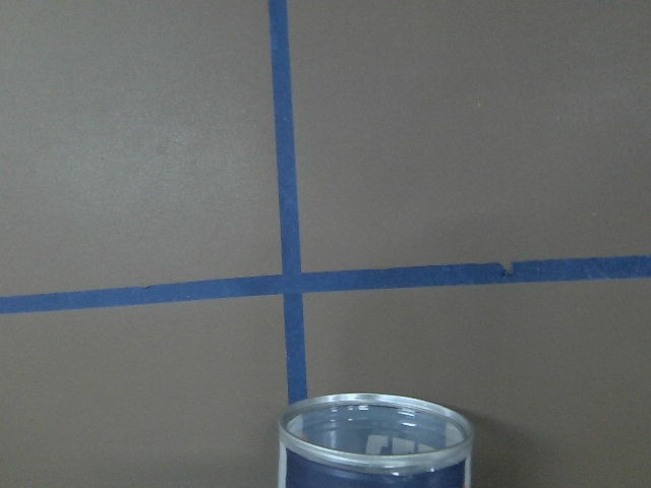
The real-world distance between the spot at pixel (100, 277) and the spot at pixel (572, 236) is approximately 9.6 in.
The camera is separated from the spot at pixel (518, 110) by 8.8 in.
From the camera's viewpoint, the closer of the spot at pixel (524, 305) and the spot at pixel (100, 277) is the spot at pixel (524, 305).
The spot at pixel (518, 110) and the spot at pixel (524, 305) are 3.6 in apart.
